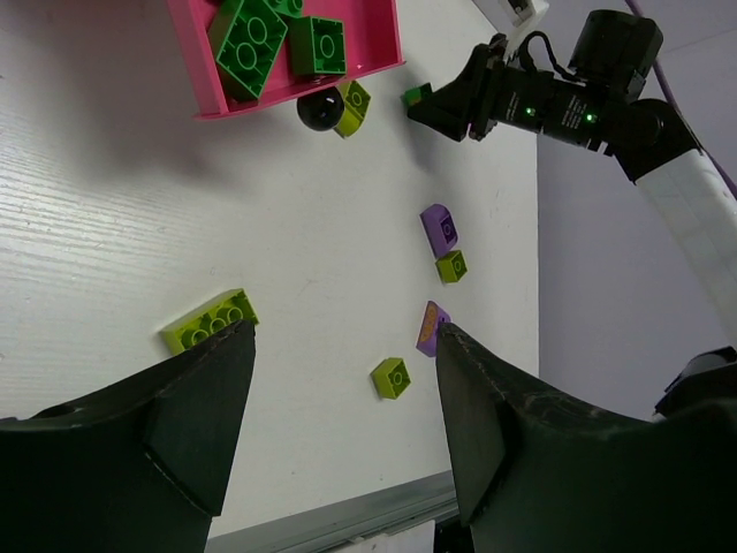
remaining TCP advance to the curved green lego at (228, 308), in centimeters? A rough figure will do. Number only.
12
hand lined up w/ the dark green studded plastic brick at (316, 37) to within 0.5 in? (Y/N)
N.
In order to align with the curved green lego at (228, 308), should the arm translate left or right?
left
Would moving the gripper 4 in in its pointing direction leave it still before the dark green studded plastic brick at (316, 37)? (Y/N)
Y.
